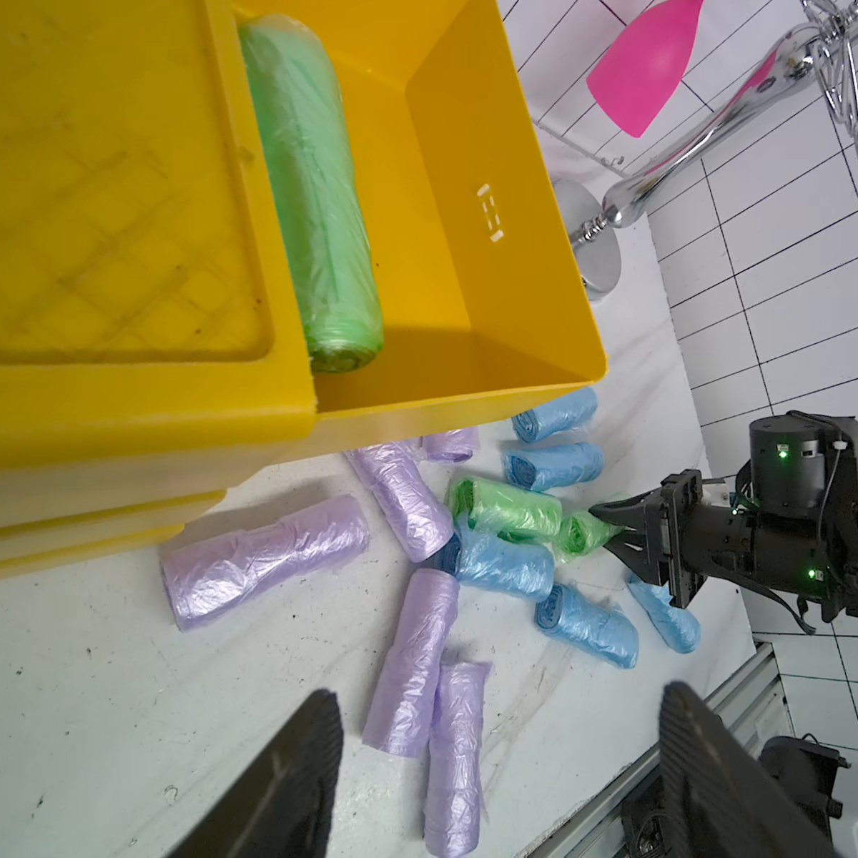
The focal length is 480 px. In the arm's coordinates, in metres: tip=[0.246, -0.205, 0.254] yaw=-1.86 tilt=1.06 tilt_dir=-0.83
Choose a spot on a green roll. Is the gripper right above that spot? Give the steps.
Green roll: at (520, 513)
Where the gripper would land: (193, 659)
Offset right in the picture ≈ 0.219 m
Offset up in the picture ≈ 0.101 m
Picture right, in the arm's axes = (cos(yaw), sin(yaw)) = (cos(-1.86), sin(-1.86)) = (-0.285, -0.958)
Picture up, in the arm's axes = (-sin(yaw), cos(yaw)) = (0.958, -0.285)
Move = offset right * picture right + offset up * picture up = 0.219 * (-0.285, -0.958) + 0.101 * (0.958, -0.285) = (0.034, -0.239) m
New position = tip + move = (0.246, -0.205) + (0.034, -0.239) = (0.280, -0.444) m
Distance to move = sqrt(0.034^2 + (-0.239)^2) = 0.241 m
Lined up (within 0.02 m)? 0.241 >= 0.02, so no
